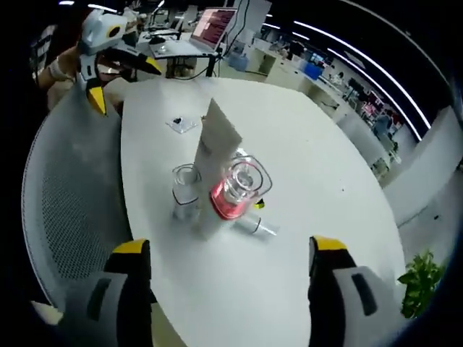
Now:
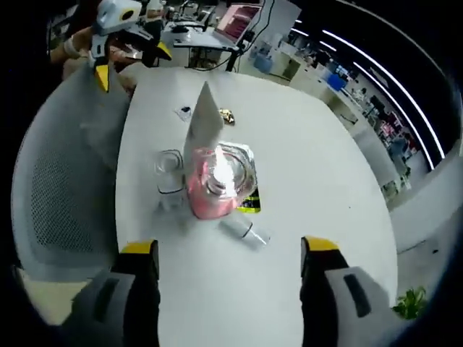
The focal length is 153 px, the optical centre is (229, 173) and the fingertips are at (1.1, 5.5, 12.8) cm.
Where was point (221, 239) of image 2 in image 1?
[235, 237]
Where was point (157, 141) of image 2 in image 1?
[157, 154]
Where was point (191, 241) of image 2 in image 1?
[209, 244]
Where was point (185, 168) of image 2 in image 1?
[203, 179]
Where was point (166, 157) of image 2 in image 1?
[184, 171]
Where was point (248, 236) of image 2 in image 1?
[258, 230]
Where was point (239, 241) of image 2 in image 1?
[251, 236]
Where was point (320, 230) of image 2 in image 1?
[321, 217]
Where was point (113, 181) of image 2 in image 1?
[120, 198]
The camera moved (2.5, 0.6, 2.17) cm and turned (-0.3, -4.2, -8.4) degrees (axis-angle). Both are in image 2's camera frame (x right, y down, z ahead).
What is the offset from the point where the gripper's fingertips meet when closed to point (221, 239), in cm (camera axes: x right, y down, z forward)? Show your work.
Match in image 1: (235, 237)
Lens distortion: small
With the camera's turn undone = (235, 237) rotated by (0.3, 4.2, 8.4) degrees = (237, 237)
Parallax in x = 237 − 221 = 16 px
Pixels from centre = 237 − 229 = 8 px
Depth = (focal length × move right − pixels from centre × move ahead) ÷ parallax = (153 × 2.5 − 8 × 2.17) ÷ 16 = (382.5 − 17.36) ÷ 16 = 365.14 ÷ 16 = 22.8 cm
Right of the camera ≈ -1.3 cm
Down from the camera ≈ 10.7 cm
From the fingertips = (right, down, depth) − fingertips = (-1.3, 10.7, 22.8) − (1.1, 5.5, 12.8) = (-2.4, 5.2, 10.0) cm
Between the fingers? no
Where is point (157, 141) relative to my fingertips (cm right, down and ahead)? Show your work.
Match in image 1: (157, 154)
Lens distortion: too large to triangulate
Estimated depth ≈ 28.2 cm
Right of the camera ≈ -14.8 cm
Down from the camera ≈ -6.5 cm
From the fingertips = (right, down, depth) − fingertips = (-14.8, -6.5, 28.2) − (1.1, 5.5, 12.8) = (-15.9, -12.0, 15.4) cm
Between the fingers? no
